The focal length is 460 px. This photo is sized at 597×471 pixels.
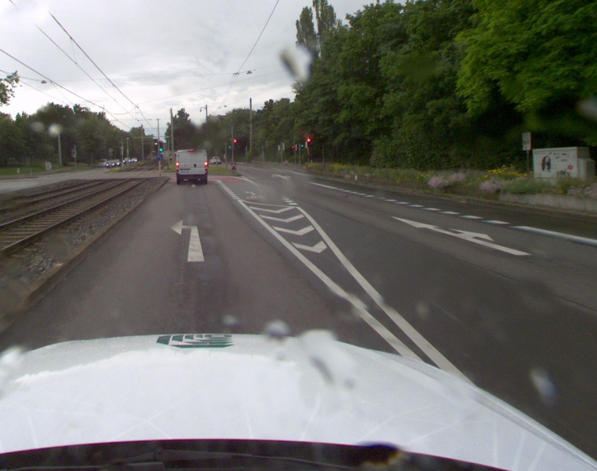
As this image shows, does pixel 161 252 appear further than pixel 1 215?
No

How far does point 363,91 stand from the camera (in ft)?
111

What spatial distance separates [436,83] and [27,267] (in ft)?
73.0

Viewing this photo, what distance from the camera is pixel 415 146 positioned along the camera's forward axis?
29957 millimetres

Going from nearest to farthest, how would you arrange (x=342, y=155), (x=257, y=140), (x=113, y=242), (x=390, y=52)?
(x=113, y=242), (x=390, y=52), (x=342, y=155), (x=257, y=140)

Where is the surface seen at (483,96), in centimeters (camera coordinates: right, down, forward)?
(744, -583, 2087)

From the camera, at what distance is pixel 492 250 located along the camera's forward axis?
8.52 m

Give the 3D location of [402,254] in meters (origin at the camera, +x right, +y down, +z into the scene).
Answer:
(1.51, 0.25, 7.89)

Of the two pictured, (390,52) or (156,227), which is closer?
(156,227)

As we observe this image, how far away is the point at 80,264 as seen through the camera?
640cm

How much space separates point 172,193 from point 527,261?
1604cm

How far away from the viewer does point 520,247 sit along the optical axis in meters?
8.84

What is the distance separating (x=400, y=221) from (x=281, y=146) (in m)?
46.1

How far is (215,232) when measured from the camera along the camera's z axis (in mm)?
9678

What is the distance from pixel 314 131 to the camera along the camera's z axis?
43756 millimetres

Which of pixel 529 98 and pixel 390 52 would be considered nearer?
pixel 529 98

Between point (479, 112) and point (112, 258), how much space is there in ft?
62.3

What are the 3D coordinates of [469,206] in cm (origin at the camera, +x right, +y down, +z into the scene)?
(497, -98, 1573)

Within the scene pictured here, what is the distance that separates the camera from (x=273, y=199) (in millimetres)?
17886

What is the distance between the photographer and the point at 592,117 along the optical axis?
21.7 m

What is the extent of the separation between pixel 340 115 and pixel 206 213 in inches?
938

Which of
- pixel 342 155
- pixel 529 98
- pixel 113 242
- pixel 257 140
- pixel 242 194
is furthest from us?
pixel 257 140

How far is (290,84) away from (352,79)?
398 inches
